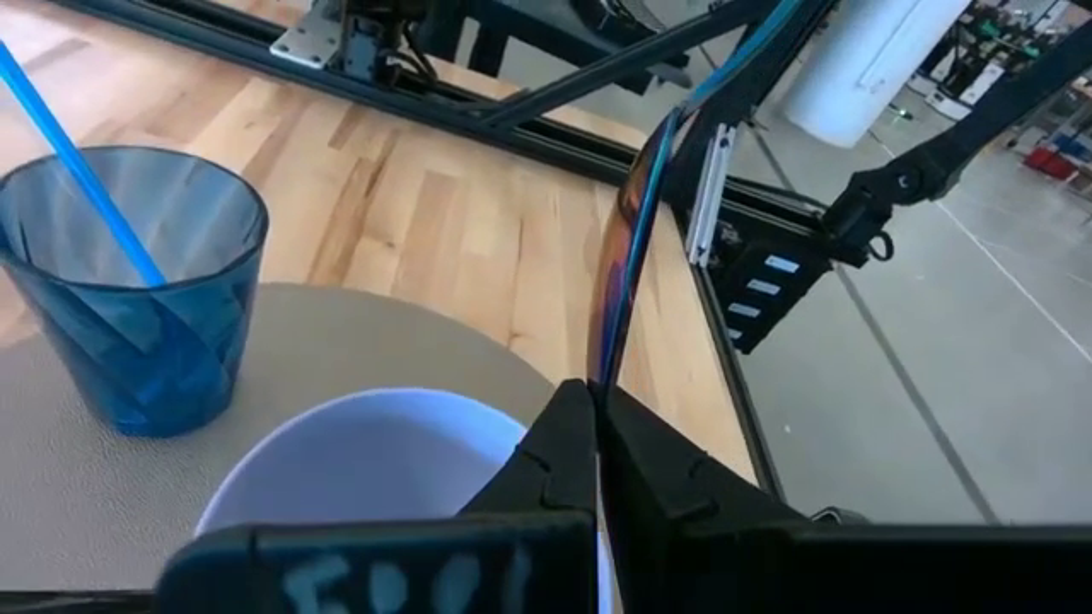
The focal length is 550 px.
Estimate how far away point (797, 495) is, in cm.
152.9
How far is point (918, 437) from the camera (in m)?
1.916
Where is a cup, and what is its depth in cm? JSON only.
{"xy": [149, 341], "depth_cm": 21.2}
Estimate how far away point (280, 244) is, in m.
0.380
